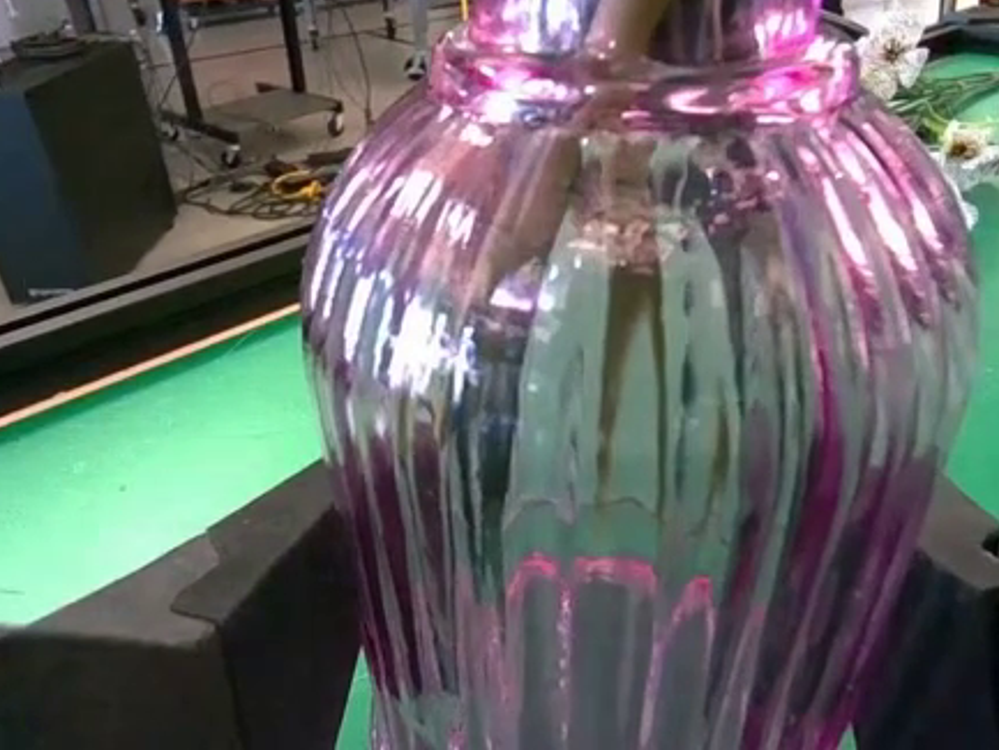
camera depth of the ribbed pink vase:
6 centimetres
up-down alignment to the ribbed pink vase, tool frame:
4 centimetres up
